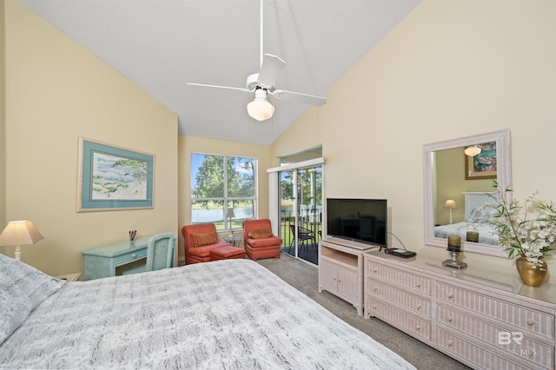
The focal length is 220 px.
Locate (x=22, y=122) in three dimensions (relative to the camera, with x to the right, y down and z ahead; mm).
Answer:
(-2370, -576, 2045)

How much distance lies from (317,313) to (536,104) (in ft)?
7.89

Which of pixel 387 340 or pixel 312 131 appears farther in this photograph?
pixel 312 131

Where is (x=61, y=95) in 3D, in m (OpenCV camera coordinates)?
(-2.30, -0.95, 2.34)

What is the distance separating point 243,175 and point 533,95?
4903 mm

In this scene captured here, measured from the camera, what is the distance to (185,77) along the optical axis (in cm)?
320

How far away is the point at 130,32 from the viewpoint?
2.44 metres

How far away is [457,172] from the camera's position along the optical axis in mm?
2266

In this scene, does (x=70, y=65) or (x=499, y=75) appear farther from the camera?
(x=70, y=65)

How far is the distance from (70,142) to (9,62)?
30.8 inches

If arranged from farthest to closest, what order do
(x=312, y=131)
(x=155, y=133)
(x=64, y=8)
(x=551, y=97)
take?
(x=312, y=131) → (x=155, y=133) → (x=64, y=8) → (x=551, y=97)

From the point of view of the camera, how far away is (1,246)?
170cm

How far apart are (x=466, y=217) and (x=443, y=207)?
0.21 metres

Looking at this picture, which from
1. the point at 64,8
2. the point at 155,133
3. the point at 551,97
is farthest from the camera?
the point at 155,133

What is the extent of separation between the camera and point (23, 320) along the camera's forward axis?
1176mm

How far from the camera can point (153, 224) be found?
361cm

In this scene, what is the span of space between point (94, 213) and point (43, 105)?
1.25 m

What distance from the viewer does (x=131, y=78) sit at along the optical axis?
3123mm

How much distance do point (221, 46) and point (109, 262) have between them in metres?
2.88

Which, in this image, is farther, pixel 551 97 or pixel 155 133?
pixel 155 133

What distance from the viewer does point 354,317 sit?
254 centimetres

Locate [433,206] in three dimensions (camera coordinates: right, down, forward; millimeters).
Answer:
(1722, 235, 2438)

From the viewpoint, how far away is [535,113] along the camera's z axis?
180cm
